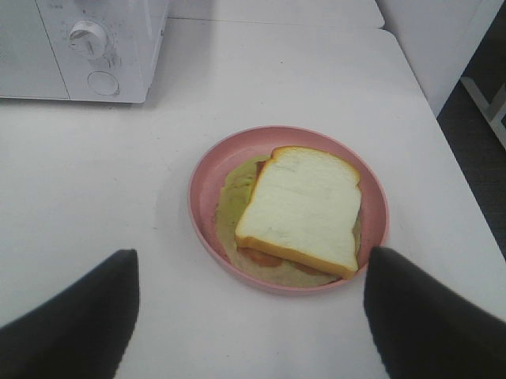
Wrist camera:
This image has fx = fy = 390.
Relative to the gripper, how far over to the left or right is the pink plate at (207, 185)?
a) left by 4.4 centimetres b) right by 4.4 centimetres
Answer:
a
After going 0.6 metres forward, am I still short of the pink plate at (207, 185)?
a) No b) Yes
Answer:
a
